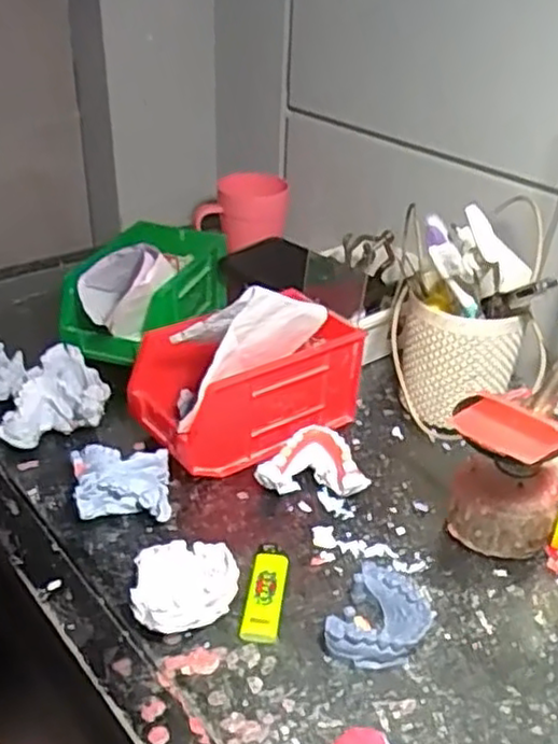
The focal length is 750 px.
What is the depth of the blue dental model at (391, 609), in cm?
47.0
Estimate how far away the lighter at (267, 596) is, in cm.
49.4
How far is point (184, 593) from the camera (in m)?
0.468
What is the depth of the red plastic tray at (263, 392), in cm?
61.5
